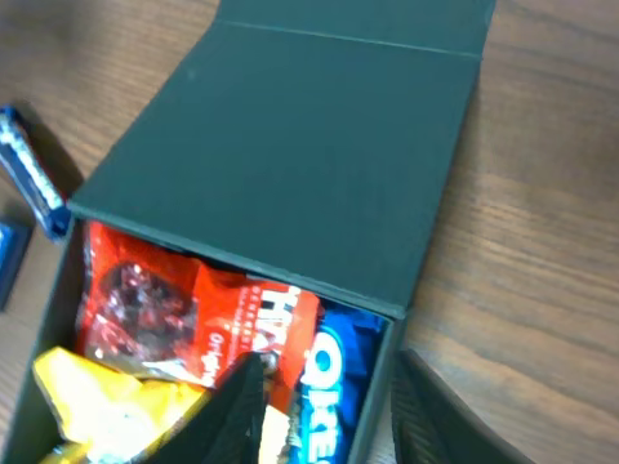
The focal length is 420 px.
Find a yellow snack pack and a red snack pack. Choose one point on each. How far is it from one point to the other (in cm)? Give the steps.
Yellow snack pack: pixel (120, 413), depth ≈ 23.5 cm
Red snack pack: pixel (177, 315), depth ≈ 25.2 cm
Difference in the image plane ≈ 5.9 cm
Depth difference = 25.2 - 23.5 = 1.7 cm
Distance = √(difference in the image plane² + depth difference²) = √(5.9² + 1.7²) = 6.1 cm
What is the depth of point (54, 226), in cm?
31.6
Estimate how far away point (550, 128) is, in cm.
25.4
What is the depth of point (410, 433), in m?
0.073
